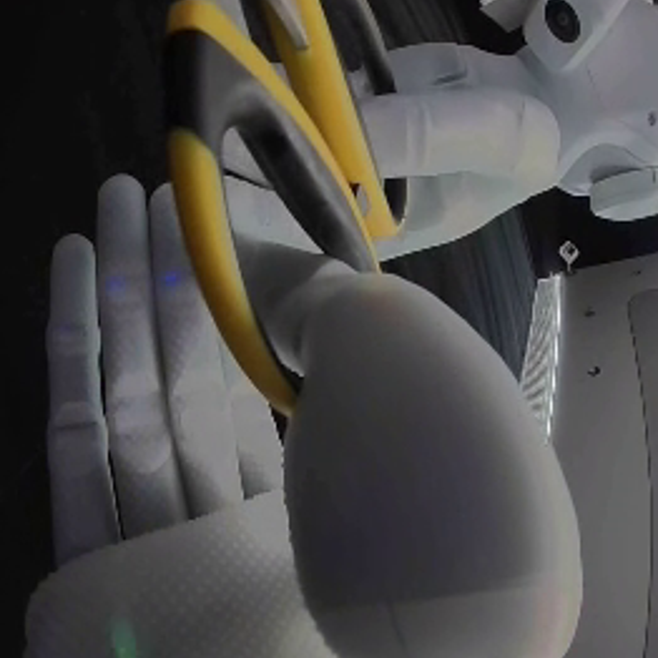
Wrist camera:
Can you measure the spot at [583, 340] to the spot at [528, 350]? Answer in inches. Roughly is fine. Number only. 16
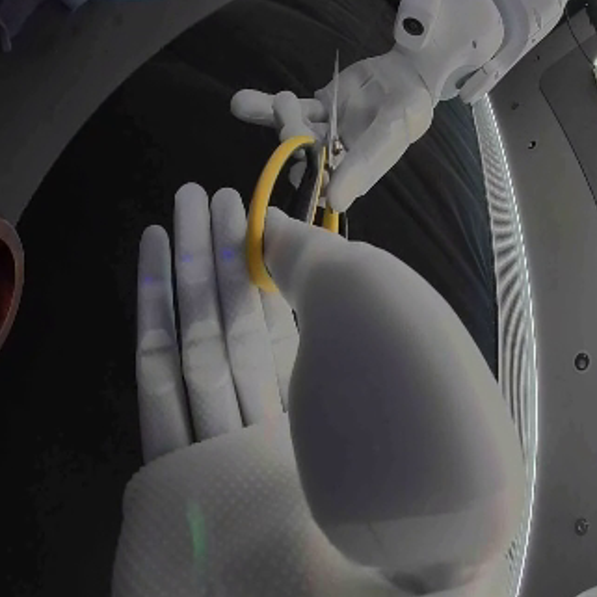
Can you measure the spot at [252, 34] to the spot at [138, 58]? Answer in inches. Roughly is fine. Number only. 33
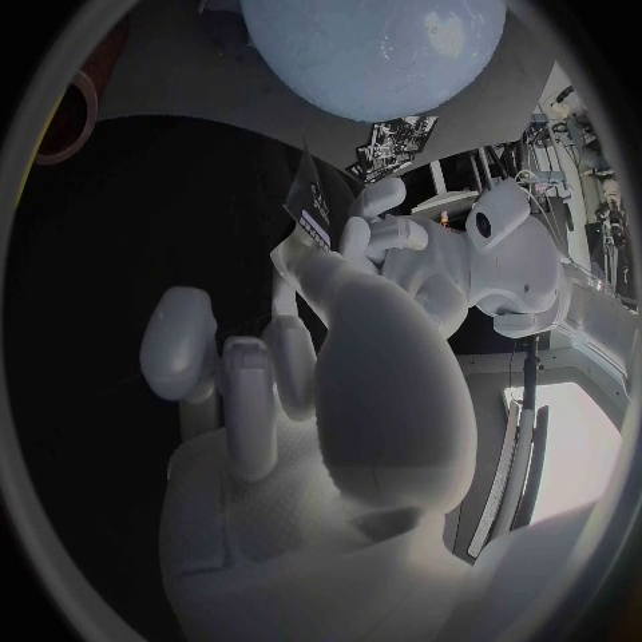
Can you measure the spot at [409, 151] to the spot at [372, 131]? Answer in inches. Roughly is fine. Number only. 6
